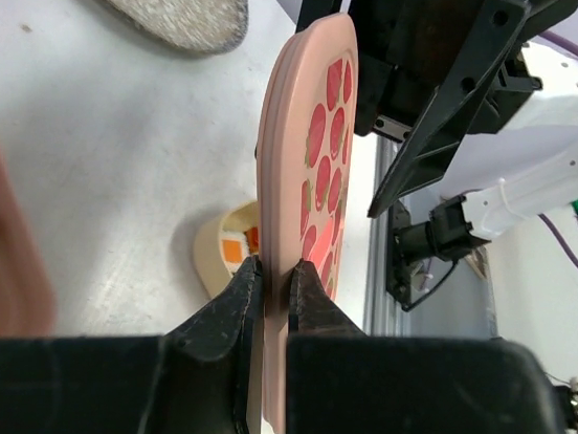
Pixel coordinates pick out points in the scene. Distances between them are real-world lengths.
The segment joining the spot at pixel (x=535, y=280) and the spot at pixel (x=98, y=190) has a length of 253.3 cm.
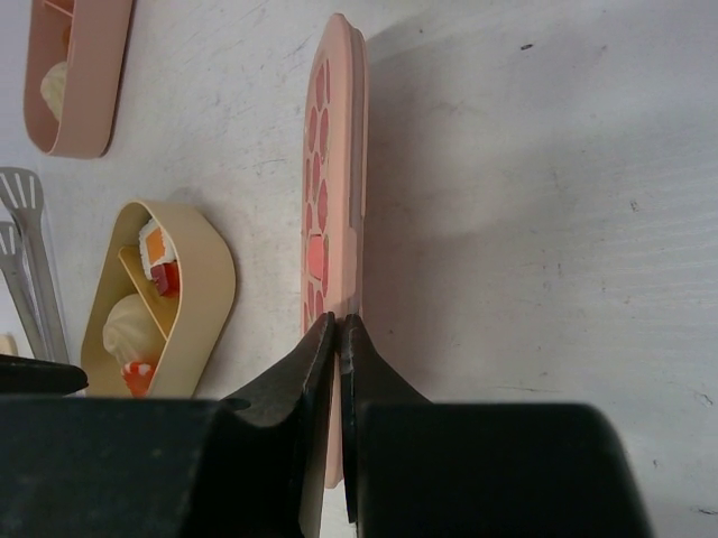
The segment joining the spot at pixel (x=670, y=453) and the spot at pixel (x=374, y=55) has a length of 20.5 cm.
